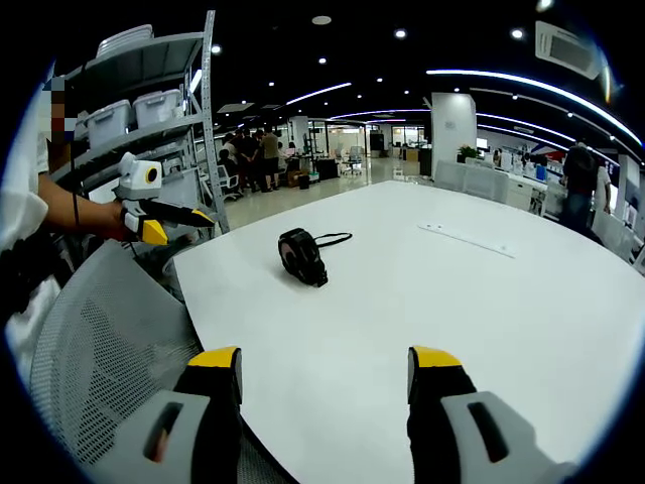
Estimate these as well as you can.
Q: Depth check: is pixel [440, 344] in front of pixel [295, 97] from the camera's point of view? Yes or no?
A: yes
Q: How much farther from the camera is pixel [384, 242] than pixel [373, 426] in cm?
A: 34 cm
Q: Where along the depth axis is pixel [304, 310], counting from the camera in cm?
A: 31 cm
